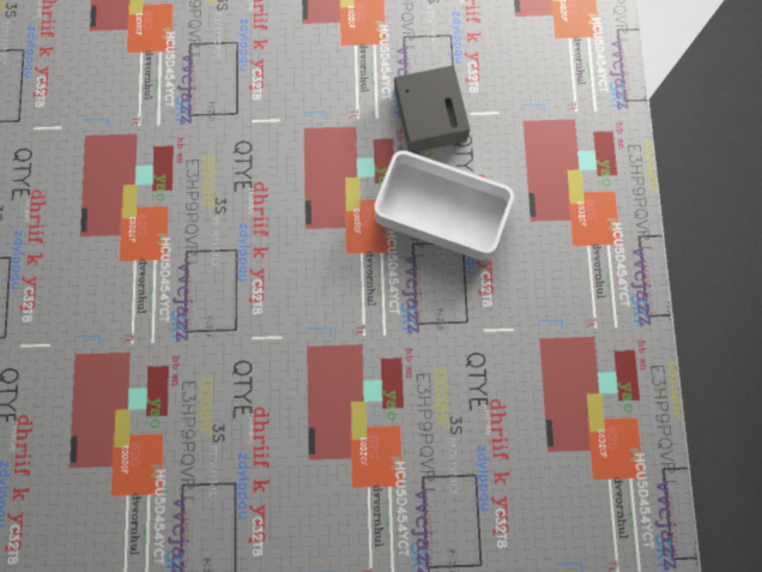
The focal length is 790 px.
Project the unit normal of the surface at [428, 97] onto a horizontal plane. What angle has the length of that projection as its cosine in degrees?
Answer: 90 degrees
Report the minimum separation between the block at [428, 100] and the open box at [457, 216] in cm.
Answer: 1.2 centimeters
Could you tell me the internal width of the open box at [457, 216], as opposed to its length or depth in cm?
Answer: 7.3 centimeters
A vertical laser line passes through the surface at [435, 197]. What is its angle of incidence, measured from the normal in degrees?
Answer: 0 degrees
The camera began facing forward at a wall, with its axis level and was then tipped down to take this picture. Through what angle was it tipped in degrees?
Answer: 78 degrees
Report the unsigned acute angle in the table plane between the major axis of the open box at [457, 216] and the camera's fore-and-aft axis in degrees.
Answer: 69 degrees
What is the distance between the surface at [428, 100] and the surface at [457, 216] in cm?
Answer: 13.5 centimeters
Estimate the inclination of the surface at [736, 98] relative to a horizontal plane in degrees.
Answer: 90 degrees
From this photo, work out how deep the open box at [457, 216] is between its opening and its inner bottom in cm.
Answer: 3.2 centimeters
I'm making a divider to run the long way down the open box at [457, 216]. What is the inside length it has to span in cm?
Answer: 13.3 centimeters
